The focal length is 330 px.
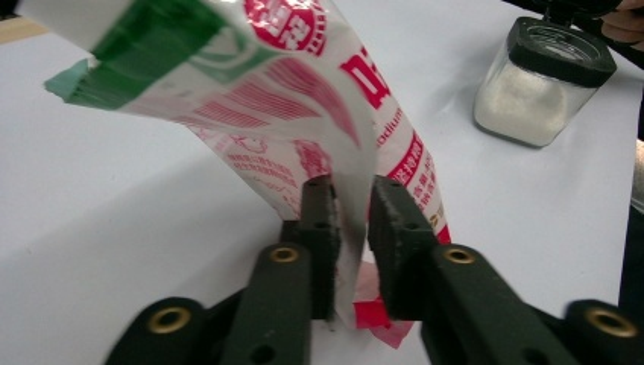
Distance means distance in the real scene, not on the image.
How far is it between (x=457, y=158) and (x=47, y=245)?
295mm

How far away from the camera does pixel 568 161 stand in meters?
0.300

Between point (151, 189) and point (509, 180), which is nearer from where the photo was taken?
point (151, 189)

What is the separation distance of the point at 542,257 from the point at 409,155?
0.165 m

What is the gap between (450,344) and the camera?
6.3cm

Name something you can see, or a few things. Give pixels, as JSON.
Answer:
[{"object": "bag", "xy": [304, 98]}]

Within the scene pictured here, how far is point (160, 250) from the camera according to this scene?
0.195m

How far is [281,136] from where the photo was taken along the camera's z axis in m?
0.109

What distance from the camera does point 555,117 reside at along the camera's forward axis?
0.893ft

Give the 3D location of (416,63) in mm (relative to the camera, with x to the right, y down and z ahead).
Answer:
(110, -139, 383)

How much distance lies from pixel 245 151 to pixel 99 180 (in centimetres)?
15.1

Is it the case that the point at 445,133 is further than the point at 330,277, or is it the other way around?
the point at 445,133

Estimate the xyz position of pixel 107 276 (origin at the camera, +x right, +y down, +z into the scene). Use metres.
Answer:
(-0.119, 0.052, 0.180)

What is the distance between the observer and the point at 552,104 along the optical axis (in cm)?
26.5

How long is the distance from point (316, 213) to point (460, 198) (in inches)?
7.93

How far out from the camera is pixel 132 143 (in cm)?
24.5

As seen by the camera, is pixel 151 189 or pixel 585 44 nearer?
pixel 151 189

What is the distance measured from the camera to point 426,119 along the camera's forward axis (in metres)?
0.313
